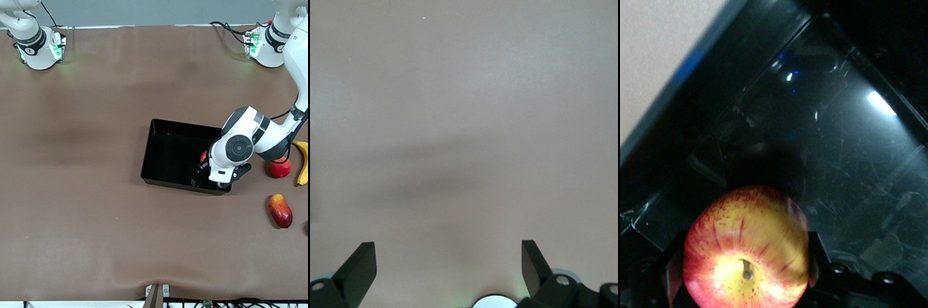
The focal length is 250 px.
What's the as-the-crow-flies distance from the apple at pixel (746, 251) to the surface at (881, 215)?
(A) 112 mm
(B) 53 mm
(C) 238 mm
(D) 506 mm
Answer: A
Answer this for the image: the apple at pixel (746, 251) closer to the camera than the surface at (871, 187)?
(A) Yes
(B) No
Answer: A
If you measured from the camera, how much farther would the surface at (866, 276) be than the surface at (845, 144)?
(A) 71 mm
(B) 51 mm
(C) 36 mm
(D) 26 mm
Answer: C
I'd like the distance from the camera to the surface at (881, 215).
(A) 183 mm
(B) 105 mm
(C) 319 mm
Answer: A
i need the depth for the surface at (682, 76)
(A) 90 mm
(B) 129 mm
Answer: B
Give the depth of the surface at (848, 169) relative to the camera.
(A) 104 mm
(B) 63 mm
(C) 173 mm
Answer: C
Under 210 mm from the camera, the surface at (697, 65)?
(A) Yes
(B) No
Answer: A
